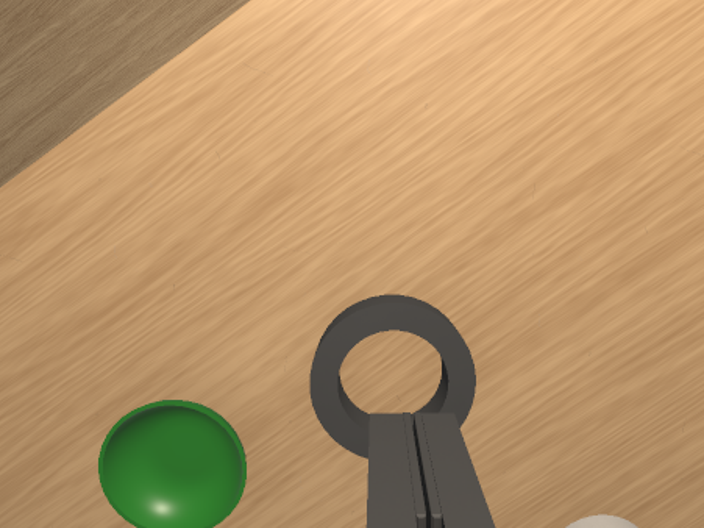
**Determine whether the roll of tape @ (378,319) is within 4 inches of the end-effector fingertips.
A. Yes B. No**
B

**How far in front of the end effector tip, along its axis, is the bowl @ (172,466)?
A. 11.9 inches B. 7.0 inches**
B

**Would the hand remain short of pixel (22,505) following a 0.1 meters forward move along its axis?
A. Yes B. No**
A

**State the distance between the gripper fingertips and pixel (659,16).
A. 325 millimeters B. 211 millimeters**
A

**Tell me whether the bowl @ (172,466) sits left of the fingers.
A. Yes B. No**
A

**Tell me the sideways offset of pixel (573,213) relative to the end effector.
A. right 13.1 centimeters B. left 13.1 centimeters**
A

